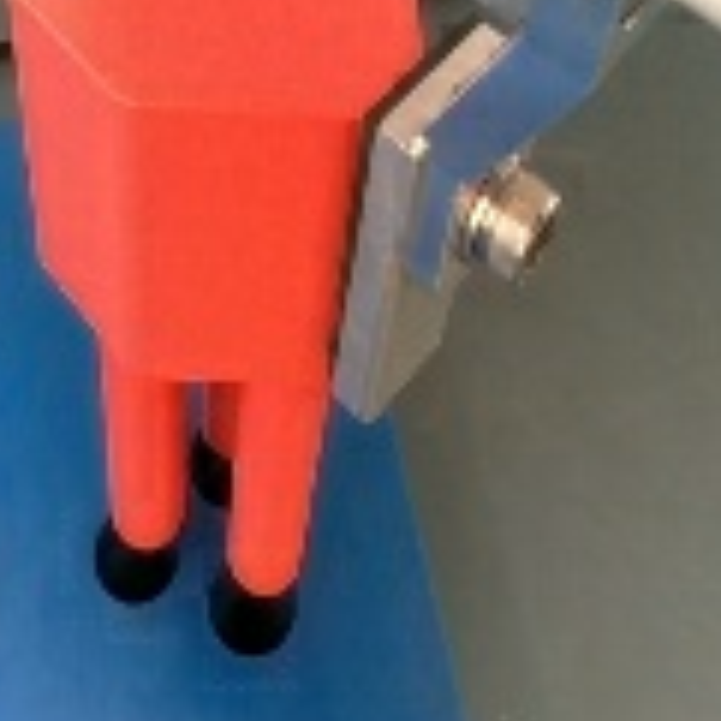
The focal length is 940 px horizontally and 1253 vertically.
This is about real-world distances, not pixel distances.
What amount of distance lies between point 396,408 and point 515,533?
0.043 metres

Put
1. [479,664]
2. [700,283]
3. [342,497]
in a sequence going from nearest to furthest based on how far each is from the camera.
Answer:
[342,497]
[479,664]
[700,283]

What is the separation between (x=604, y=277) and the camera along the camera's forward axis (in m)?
0.308

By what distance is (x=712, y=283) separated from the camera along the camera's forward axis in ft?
1.016

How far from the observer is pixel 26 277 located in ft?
0.749

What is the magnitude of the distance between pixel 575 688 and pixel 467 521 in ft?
0.139

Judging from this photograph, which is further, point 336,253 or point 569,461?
point 569,461

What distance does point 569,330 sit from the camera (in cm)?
29.7

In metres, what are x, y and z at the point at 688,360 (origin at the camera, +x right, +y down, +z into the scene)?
(0.094, 0.000, 0.295)

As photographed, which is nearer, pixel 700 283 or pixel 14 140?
pixel 14 140

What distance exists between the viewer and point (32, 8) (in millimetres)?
114

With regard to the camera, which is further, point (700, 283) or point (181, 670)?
point (700, 283)

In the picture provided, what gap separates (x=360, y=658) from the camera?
0.627 ft

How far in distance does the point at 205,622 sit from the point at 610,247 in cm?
17.7

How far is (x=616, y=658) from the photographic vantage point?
0.822 feet

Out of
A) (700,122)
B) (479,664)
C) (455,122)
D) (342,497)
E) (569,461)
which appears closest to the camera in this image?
(455,122)

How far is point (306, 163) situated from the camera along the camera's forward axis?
0.387 feet

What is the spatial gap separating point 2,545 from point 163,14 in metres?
0.114

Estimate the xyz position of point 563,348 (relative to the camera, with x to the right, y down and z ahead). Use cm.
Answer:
(5.9, -0.2, 29.4)

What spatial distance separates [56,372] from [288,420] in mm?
87

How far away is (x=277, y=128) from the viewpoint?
11.4cm

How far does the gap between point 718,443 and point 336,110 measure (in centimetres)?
20.0

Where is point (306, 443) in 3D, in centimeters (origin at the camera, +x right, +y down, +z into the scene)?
(-0.9, 1.1, 15.9)
